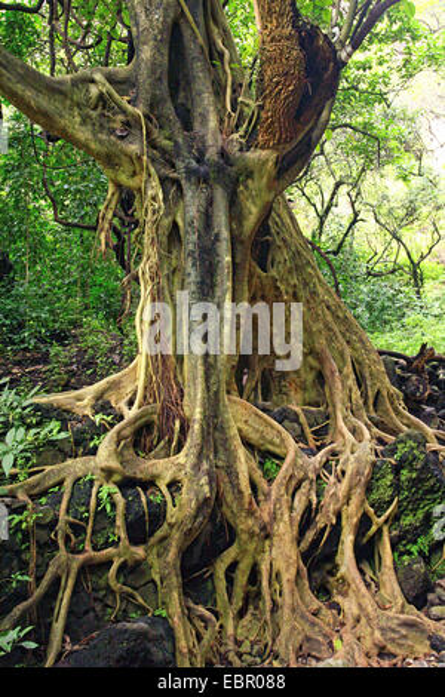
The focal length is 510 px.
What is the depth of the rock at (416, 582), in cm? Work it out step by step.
Opposite edges: (409, 557), (421, 609)
Physical size ≈ 36.9 cm
Size in the image = sqrt((421 - 409)^2 + (609 - 557)^2) = 53 px
Distance = focal length * physical size / size in the image = 510 * 36.9 / 53 = 355.1 cm
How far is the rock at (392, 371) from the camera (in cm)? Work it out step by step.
Opposite edges: (388, 357), (400, 390)
Physical size ≈ 42.5 cm
Size in the image = sqrt((400 - 388)^2 + (390 - 357)^2) = 35 px
Distance = focal length * physical size / size in the image = 510 * 42.5 / 35 = 619.3 cm
